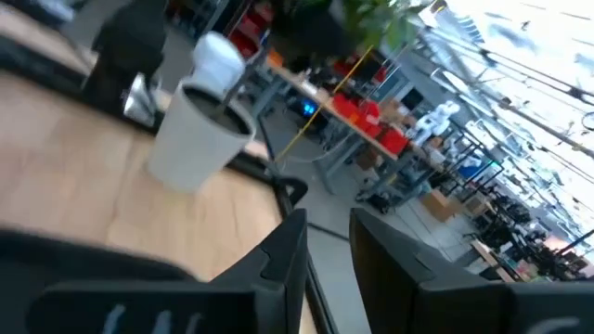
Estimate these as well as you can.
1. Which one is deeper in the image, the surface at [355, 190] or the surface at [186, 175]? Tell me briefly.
The surface at [355, 190], it's more distant.
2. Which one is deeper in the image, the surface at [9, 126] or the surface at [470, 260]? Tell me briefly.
The surface at [470, 260], it's more distant.
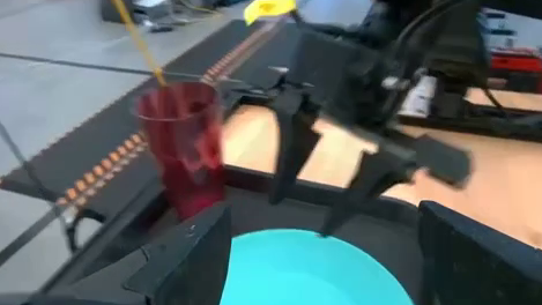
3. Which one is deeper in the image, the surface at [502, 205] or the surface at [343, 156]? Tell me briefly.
The surface at [343, 156], it's more distant.
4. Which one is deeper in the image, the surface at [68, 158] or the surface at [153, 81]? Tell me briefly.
The surface at [153, 81], it's more distant.
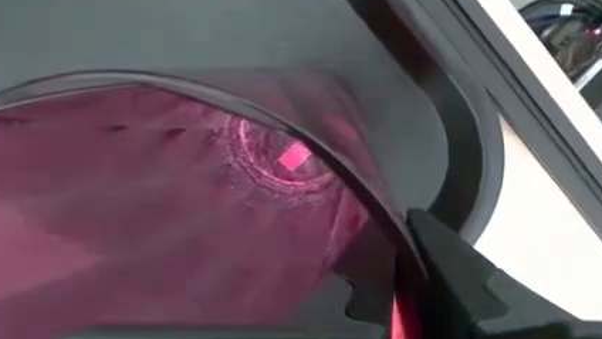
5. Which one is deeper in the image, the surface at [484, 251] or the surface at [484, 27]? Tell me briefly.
The surface at [484, 251], it's more distant.
